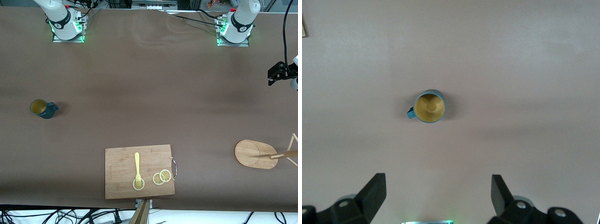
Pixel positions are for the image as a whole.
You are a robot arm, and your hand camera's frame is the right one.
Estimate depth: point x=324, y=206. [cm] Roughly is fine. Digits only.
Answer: 64
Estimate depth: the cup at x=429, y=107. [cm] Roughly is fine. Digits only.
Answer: 56
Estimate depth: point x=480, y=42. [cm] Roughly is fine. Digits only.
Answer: 52
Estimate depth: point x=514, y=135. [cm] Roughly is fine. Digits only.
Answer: 60
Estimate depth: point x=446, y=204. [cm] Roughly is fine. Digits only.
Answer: 66
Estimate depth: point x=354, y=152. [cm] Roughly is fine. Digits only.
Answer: 59
